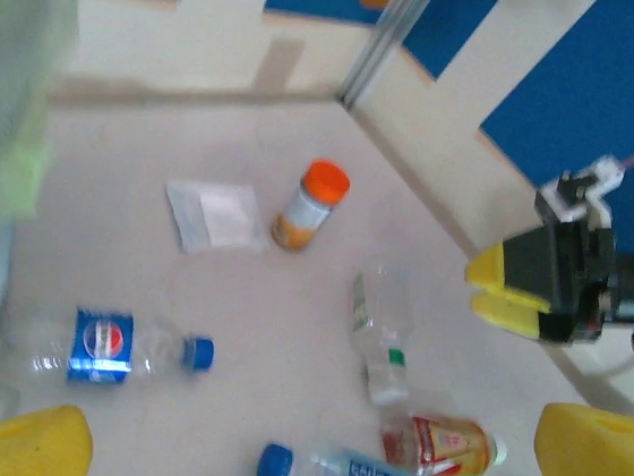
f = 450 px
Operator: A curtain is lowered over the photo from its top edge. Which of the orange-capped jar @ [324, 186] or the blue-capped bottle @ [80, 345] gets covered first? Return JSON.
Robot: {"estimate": "the orange-capped jar"}
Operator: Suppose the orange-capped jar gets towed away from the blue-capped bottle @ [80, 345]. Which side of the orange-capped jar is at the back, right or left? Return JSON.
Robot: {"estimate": "left"}
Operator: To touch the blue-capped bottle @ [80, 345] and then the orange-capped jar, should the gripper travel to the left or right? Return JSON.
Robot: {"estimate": "right"}
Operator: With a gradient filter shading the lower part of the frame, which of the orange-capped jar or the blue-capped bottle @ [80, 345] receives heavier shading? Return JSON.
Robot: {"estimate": "the blue-capped bottle"}
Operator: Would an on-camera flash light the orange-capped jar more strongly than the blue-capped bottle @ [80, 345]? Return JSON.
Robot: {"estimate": "no"}
